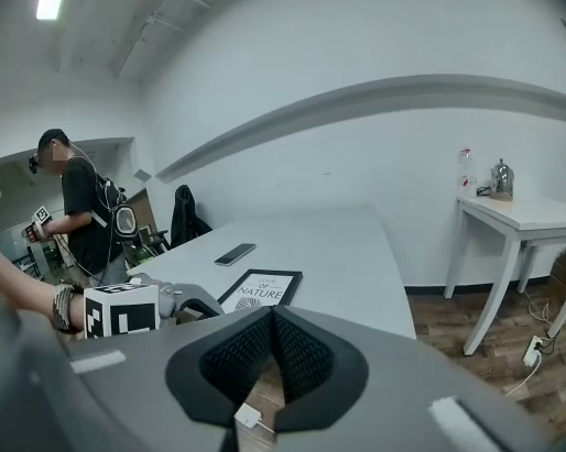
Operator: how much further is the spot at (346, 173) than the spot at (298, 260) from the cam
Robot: 22.1 inches
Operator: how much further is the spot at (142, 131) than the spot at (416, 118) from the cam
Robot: 38.5 inches
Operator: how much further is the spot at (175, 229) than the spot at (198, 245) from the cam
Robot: 30.6 inches
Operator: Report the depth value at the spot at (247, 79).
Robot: 38.6 inches
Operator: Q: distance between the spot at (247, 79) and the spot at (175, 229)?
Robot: 59.2 inches
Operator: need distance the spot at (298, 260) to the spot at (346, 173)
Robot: 31.8 inches
